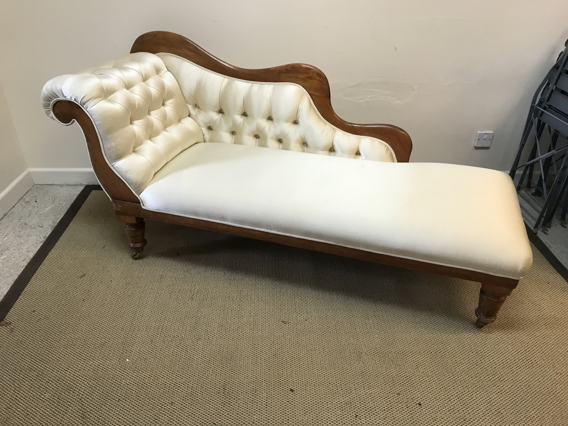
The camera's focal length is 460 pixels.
[request] How long would the white seat cushion be if I held it up to a ruler?
1. 3.0 feet
2. 6.0 feet
3. 4.2 feet
[reply] 3
[request] Give an estimate of the overall length of the walnut wood frame.
1. 6.1 feet
2. 3.1 feet
[reply] 1
